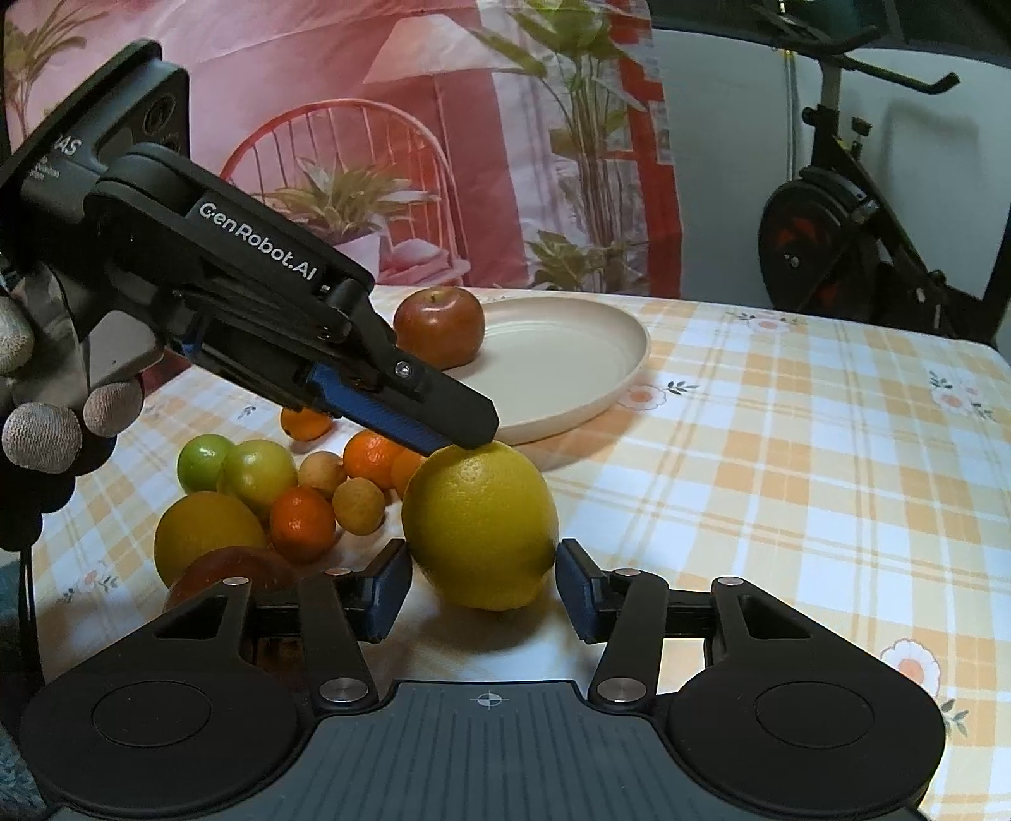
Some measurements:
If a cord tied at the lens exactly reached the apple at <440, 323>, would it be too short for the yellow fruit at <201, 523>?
no
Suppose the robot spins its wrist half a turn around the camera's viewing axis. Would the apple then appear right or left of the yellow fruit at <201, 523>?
left
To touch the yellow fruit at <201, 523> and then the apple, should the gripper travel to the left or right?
right
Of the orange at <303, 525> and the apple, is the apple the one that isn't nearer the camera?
yes
